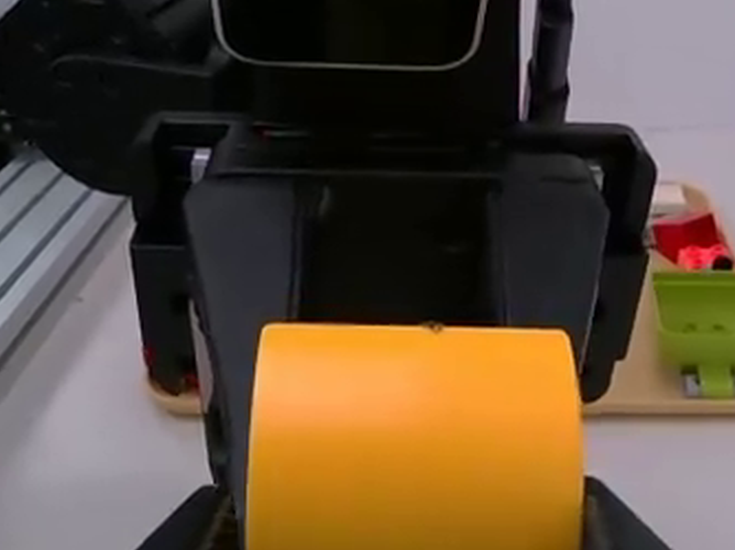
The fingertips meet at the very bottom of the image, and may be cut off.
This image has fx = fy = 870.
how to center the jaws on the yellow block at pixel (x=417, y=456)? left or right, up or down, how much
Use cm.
Just 0.2 centimetres right and 1.6 centimetres up.
